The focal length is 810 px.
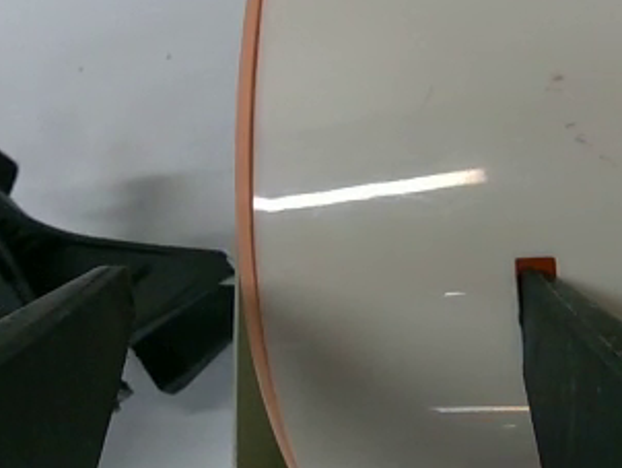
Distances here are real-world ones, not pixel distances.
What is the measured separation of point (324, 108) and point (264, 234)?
0.081ft

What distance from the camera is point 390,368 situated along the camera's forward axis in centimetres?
14.0

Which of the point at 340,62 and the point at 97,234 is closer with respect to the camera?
the point at 340,62

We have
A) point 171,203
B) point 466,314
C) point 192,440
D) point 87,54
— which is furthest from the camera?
point 87,54

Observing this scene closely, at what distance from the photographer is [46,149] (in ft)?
1.883

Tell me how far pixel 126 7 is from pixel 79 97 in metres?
0.073

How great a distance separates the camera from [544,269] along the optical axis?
0.125m

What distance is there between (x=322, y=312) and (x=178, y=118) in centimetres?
39.9

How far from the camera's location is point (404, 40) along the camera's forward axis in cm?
13.3

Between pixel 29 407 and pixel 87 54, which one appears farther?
pixel 87 54

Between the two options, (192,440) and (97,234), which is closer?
(192,440)

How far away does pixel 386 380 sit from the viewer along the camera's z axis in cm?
14.1

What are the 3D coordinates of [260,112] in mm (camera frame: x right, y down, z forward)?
(-9, -22, 145)

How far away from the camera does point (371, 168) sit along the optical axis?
0.135 m

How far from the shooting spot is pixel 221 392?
454mm

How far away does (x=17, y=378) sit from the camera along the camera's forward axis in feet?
0.347

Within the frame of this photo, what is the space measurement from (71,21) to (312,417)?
0.519 m

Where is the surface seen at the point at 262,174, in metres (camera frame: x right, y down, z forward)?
(-0.008, -0.011, 0.144)

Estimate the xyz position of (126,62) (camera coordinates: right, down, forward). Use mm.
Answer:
(-127, -118, 558)

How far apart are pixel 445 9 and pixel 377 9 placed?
0.040 feet

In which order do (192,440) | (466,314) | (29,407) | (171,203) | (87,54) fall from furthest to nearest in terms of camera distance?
(87,54) → (171,203) → (192,440) → (466,314) → (29,407)

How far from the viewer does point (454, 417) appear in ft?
0.456

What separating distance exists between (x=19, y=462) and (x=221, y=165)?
1.292 feet
